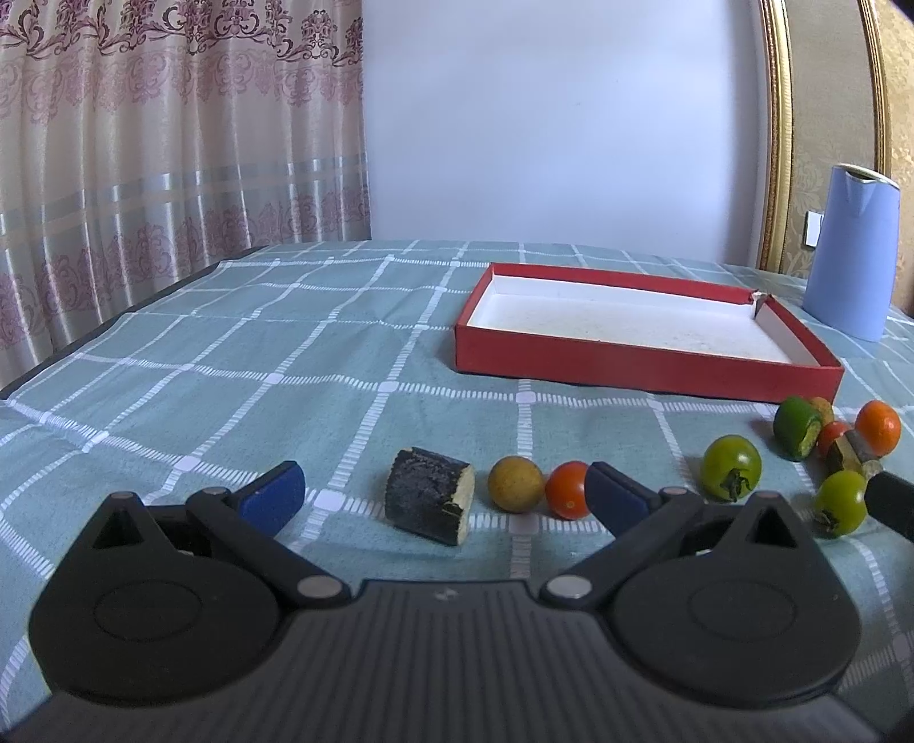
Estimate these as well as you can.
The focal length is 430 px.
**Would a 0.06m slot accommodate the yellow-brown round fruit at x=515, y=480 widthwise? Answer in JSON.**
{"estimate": true}

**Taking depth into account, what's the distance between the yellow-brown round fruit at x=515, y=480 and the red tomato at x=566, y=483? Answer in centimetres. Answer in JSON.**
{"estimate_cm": 2}

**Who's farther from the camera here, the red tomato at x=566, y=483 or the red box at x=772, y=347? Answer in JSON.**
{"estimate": "red box"}

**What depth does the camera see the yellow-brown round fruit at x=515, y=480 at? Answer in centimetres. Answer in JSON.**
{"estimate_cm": 17}

